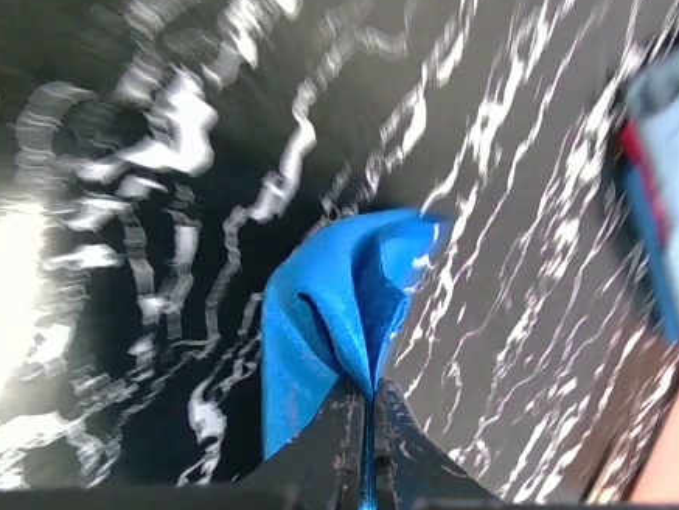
Q: Is the surface at (126, 168) nearer the camera than the surface at (309, 303), or is it the reverse?
A: surface at (309, 303)
Q: The surface at (496, 403) — depth in cm? Leave out the unit.
A: 45.9
Q: Depth reading at the surface at (216, 41) in cm? Leave out the unit.
A: 26.2
Q: Looking at this photo, what's the depth of the surface at (379, 400) in cm? Leave out the unit.
A: 11.7
Q: At what distance from the camera does the surface at (201, 202) appear in cm? Leave out the unit.
A: 27.6
Q: I'm wondering how far the surface at (496, 403) is from the surface at (126, 168). Give it in cm. Leave out the unit.
A: 32.8
Q: Tell me the distance from the viewpoint to the surface at (308, 142). Give it in cm. Leave out the unit.
A: 30.0
